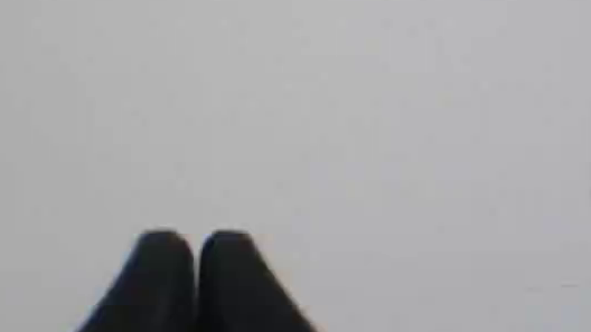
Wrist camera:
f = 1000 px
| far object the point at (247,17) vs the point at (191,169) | the point at (247,17) |
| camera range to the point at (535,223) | 40.1 cm |
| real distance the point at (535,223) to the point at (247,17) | 19.1 cm |
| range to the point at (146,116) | 44.2 cm |
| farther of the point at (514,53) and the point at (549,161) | the point at (514,53) |
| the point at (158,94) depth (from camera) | 45.7 cm |
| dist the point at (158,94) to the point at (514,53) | 17.6 cm |
